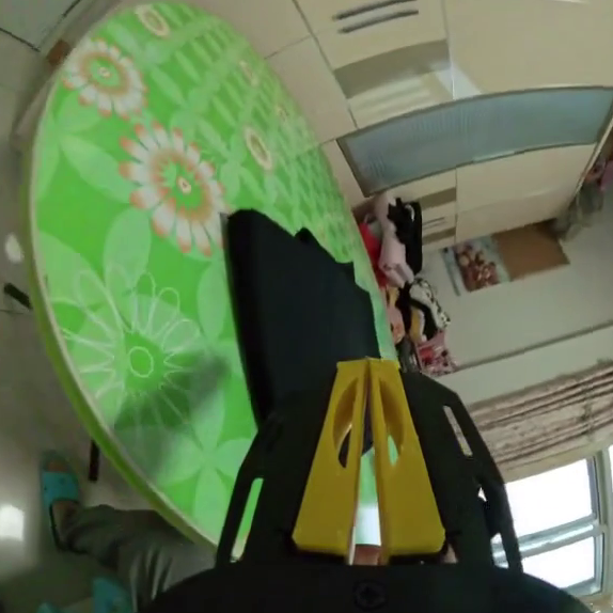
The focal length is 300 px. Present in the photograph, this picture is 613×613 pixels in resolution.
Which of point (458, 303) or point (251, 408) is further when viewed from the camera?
point (458, 303)

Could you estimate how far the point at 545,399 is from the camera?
2053mm

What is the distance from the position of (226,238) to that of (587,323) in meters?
3.55

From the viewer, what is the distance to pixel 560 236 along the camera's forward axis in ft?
8.36

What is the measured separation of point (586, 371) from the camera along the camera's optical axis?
2059 mm

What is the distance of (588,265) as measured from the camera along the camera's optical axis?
2395 mm

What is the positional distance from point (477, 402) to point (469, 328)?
0.79 meters

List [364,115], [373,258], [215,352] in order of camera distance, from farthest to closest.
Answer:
[373,258] > [364,115] > [215,352]

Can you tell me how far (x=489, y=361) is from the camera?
2.64m

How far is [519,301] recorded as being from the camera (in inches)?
105.15

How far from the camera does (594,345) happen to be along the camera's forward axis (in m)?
2.11

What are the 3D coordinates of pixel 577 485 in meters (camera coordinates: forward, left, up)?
(2.048, -3.057, -1.914)

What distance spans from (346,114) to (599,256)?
3.21 meters

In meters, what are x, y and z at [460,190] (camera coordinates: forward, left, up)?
(2.040, -1.126, 0.934)

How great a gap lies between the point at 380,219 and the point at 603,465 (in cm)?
352.1

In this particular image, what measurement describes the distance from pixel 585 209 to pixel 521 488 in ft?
10.07

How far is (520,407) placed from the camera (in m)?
2.15

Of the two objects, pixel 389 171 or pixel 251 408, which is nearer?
pixel 251 408

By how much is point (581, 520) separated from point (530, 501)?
798 mm

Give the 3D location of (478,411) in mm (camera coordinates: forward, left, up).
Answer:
(2315, -1570, -923)

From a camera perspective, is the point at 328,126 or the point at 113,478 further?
the point at 328,126

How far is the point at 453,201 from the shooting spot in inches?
85.41

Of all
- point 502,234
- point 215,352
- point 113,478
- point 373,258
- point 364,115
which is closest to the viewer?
point 215,352
